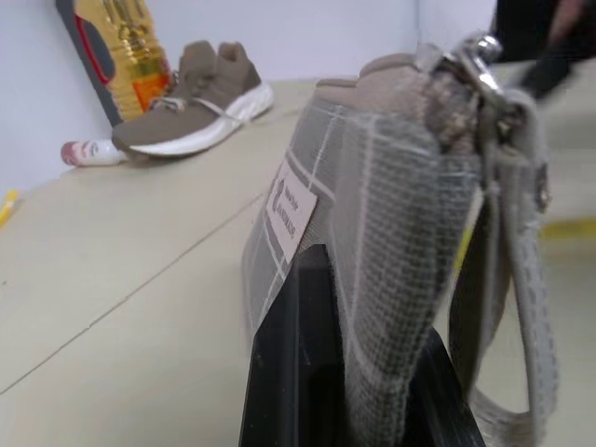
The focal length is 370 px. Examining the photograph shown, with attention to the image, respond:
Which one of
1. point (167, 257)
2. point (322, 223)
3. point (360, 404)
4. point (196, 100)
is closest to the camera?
point (360, 404)

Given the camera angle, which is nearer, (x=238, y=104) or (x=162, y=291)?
(x=162, y=291)

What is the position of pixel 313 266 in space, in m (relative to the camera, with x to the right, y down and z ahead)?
(0.003, 0.007, 0.072)

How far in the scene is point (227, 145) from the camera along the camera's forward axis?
0.496m

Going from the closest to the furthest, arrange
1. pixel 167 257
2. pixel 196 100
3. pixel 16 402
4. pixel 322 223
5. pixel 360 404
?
pixel 360 404 < pixel 322 223 < pixel 16 402 < pixel 167 257 < pixel 196 100

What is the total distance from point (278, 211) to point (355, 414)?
95 millimetres

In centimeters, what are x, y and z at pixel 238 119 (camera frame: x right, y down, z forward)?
(-8.2, -15.8, 53.4)

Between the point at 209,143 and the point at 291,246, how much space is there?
1.328 feet

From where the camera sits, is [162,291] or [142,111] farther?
[142,111]

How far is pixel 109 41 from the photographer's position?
0.512m

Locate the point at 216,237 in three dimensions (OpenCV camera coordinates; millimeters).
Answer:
(-63, 8, 297)

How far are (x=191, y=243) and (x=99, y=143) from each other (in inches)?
12.77

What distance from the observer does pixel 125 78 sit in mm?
530

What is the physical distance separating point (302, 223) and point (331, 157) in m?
0.023

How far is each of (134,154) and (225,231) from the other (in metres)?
0.230

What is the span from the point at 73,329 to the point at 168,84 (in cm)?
41.4

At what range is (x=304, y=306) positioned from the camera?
6.4 cm

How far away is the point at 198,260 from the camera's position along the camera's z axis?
275mm

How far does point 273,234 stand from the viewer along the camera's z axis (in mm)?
143

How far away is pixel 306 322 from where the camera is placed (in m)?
0.061

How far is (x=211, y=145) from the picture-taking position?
49.8cm

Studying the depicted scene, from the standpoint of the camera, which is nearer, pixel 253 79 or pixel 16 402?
pixel 16 402

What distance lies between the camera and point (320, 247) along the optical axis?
0.263 feet
